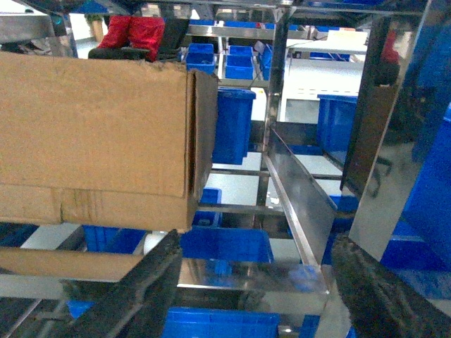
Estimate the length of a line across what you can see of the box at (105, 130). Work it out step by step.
Actual size ≈ 18.8 cm
Opposite edges: (99, 224), (110, 60)
Apparent size = √((110 - 99)² + (224 - 60)²) = 164 px
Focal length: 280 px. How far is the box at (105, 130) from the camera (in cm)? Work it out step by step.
Depth = focal length · actual size / apparent size = 280 · 18.8 / 164 = 32.1 cm
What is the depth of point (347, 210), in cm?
25.5
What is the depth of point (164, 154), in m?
0.305
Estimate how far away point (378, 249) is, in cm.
25.3
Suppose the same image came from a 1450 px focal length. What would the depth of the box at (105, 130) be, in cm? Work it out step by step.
Depth = focal length · actual size / apparent size = 1450 · 18.8 / 164 = 166.2 cm
